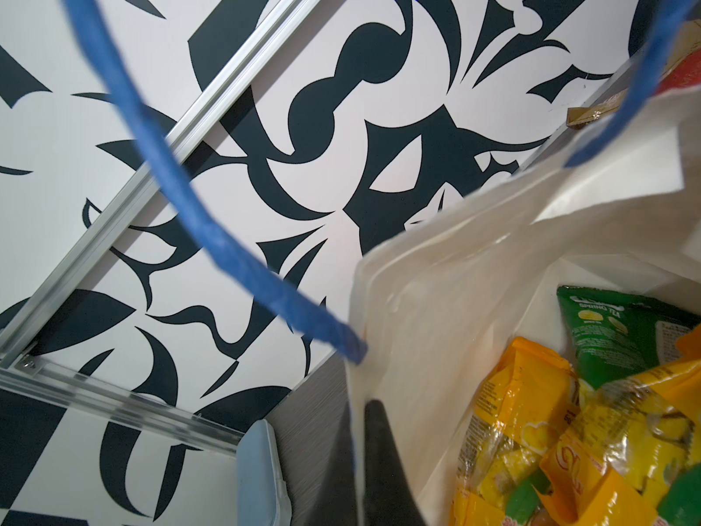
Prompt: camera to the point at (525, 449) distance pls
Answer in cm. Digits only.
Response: 22.6

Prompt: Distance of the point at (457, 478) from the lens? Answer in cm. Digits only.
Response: 24.4

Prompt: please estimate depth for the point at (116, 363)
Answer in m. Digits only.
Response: 0.471

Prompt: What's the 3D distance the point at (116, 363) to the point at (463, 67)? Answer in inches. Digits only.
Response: 27.0

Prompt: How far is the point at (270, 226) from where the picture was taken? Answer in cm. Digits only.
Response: 45.7

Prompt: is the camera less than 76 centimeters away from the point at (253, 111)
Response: yes

